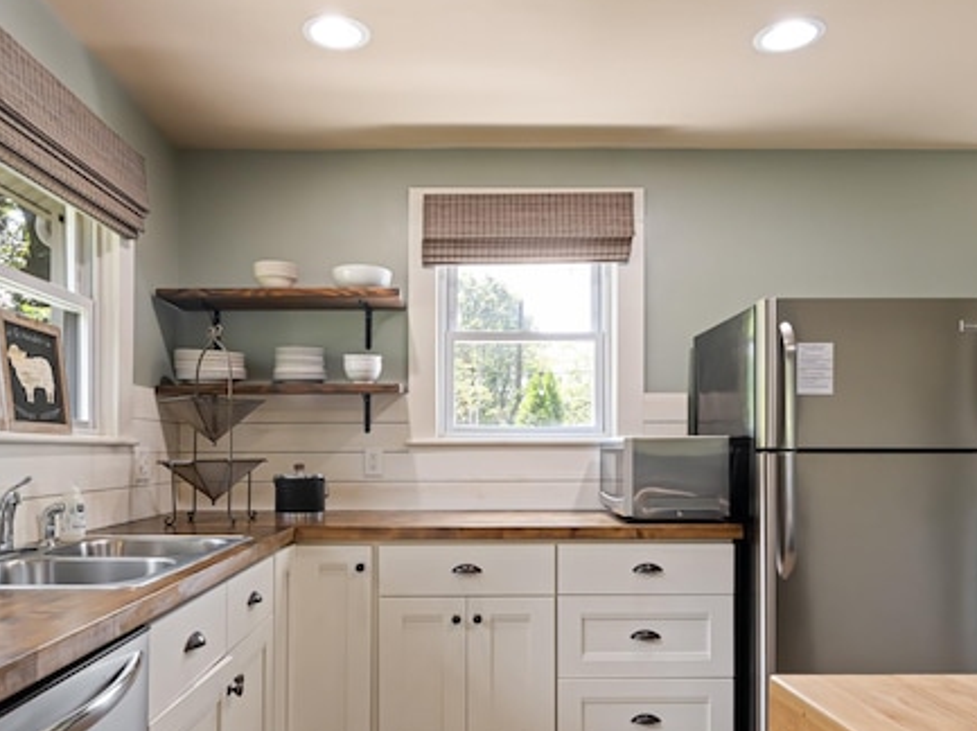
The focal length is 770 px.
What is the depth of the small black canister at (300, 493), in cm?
280.2
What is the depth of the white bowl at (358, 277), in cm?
285.4
